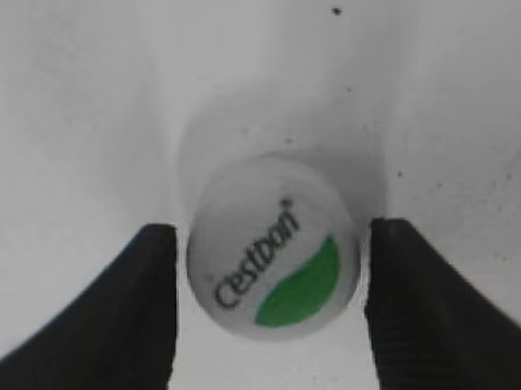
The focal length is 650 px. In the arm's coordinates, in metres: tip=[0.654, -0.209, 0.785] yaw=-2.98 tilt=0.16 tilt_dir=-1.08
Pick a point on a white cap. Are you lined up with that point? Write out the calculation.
White cap: at (274, 267)
Where the gripper would land: (274, 270)
Error right in the image ≈ 0.001 m
Error up in the image ≈ 0.006 m
Image right, in the arm's axes = (cos(yaw), sin(yaw)) = (cos(-2.98), sin(-2.98)) = (-0.987, -0.161)
Image up, in the arm's axes = (-sin(yaw), cos(yaw)) = (0.161, -0.987)
Move = error right * image right + error up * image up = 0.001 * (-0.987, -0.161) + 0.006 * (0.161, -0.987) = (0.000, -0.006) m
Goal = tip + move = (0.654, -0.209) + (0.000, -0.006) = (0.654, -0.215) m
Length of the move = sqrt(0.000^2 + (-0.006)^2) = 0.006 m
Lined up (within 0.02 m)? 0.006 < 0.02, so yes
